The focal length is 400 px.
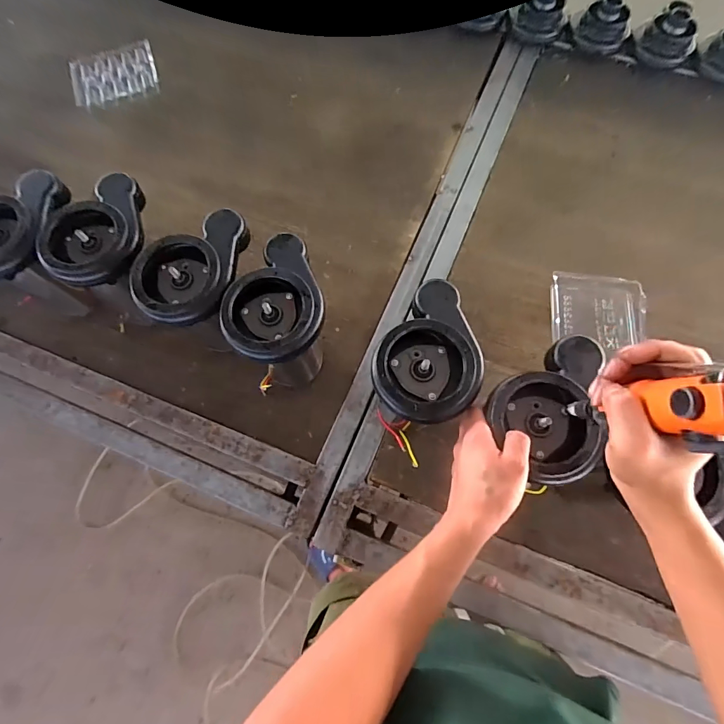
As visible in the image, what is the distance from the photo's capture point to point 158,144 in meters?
0.831

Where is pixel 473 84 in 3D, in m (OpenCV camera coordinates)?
(0.237, -0.593, 0.850)

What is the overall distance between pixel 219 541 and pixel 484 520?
121.0 cm

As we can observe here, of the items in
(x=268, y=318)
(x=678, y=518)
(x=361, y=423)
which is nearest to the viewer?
(x=678, y=518)

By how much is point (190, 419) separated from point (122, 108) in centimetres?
72.7

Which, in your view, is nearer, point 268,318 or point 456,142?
point 268,318

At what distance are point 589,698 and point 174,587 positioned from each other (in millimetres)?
1254

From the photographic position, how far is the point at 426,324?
0.457 metres

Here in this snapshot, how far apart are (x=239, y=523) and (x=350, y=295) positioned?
3.370ft

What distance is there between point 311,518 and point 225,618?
39.79 inches

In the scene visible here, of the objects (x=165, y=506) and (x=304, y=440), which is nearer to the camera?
(x=304, y=440)

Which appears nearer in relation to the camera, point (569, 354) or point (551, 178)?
point (569, 354)

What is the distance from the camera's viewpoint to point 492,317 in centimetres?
64.4

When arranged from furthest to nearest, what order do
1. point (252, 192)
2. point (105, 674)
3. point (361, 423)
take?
1. point (105, 674)
2. point (252, 192)
3. point (361, 423)

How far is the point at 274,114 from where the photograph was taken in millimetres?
841

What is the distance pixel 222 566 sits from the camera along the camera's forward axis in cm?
129.5

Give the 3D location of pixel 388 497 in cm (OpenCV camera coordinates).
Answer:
(3.9, 19.5, 57.3)

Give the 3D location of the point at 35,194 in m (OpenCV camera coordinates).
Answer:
(-0.469, -0.241, 0.573)

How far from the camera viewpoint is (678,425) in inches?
10.33

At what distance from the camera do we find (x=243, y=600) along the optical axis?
4.258 feet

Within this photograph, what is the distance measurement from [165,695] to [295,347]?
1381 mm

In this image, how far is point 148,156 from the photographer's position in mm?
805

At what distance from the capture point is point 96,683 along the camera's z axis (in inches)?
45.52
